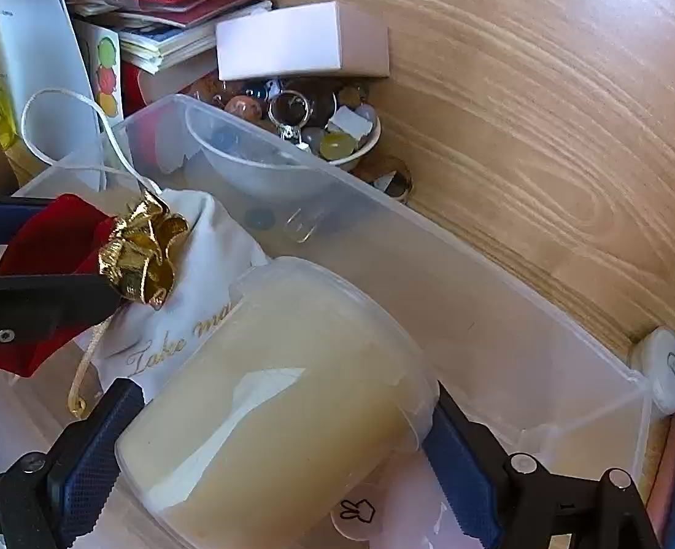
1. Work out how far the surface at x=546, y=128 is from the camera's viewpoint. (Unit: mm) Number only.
185
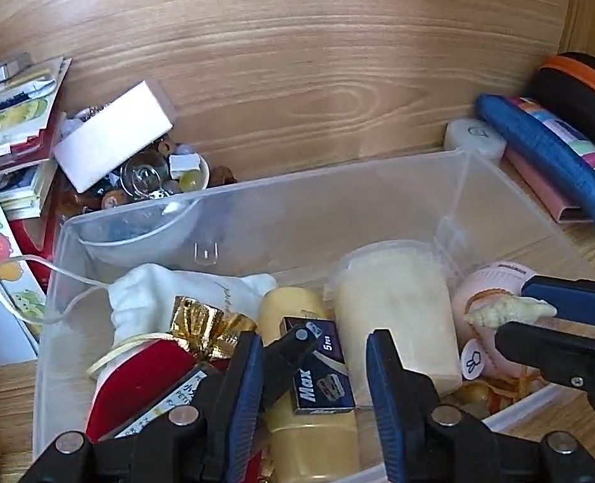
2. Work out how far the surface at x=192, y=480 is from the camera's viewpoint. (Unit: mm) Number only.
65
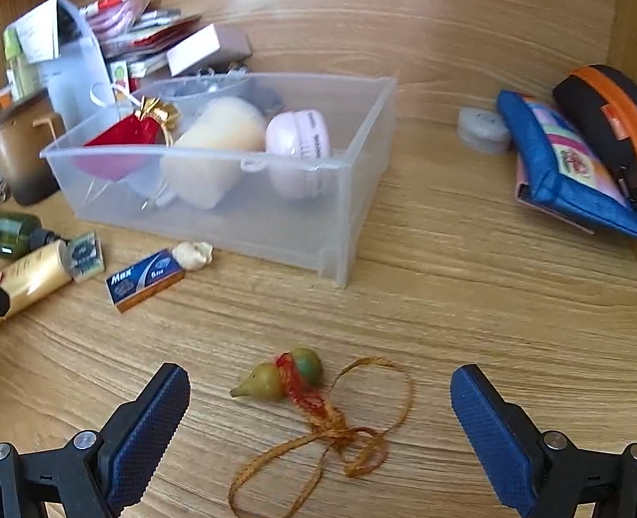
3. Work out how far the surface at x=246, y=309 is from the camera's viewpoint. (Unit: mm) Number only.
181
